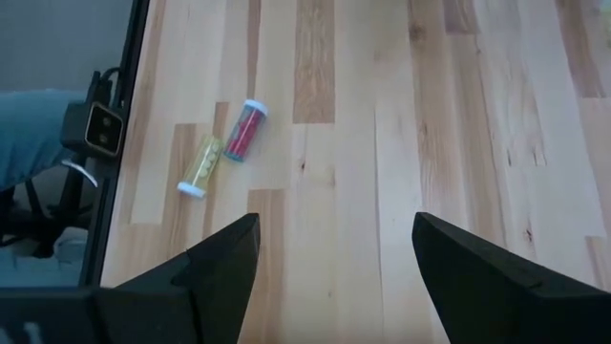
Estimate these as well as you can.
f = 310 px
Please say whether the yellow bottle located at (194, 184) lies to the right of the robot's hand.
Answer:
no
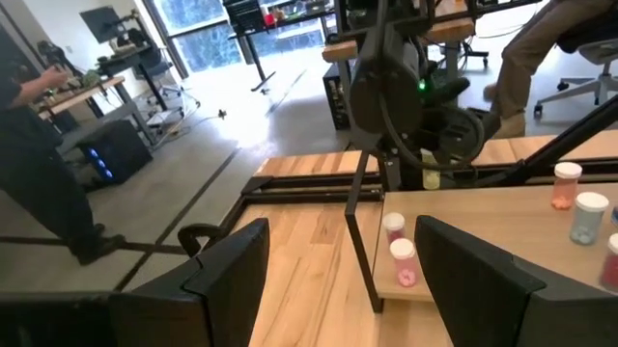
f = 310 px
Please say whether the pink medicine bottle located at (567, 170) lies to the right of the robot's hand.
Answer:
yes
